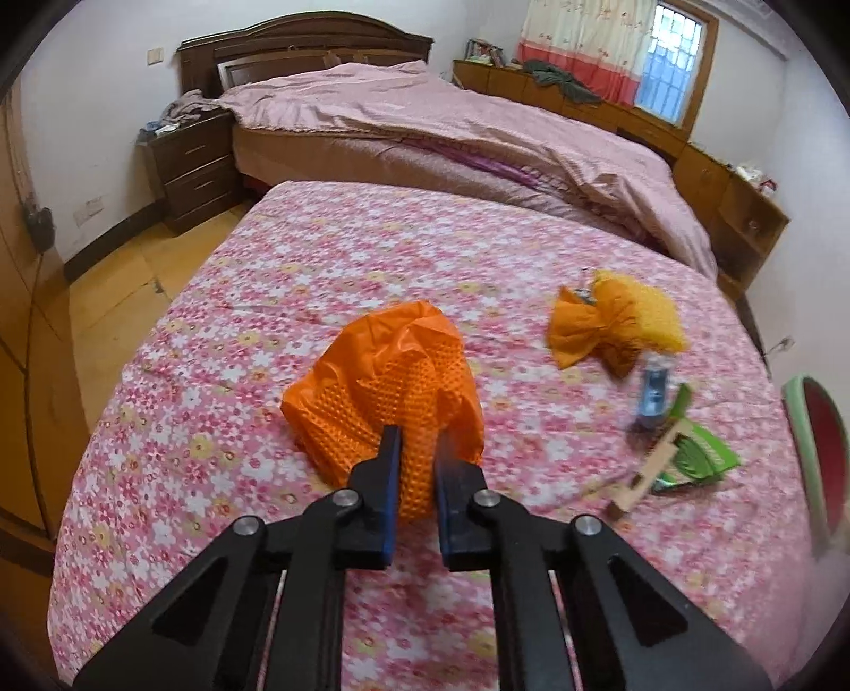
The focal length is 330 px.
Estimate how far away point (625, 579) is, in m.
0.048
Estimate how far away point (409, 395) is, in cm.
11.6
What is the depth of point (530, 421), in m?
0.152
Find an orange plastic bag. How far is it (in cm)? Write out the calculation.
Position in the image: (397, 365)
Edge pixels: (327, 482), (463, 343)
Size in pixels = sqrt((463 - 327)^2 + (482 - 343)^2) = 194 px
Real size ≈ 7.9 cm
Depth = focal length * real size / size in pixels = 330 * 7.9 / 194 = 13.4 cm
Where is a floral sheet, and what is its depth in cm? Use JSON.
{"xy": [193, 445], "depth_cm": 12.1}
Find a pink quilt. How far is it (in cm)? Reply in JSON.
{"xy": [588, 164], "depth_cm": 61.2}
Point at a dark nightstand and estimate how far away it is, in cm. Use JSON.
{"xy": [193, 174], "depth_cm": 104.9}
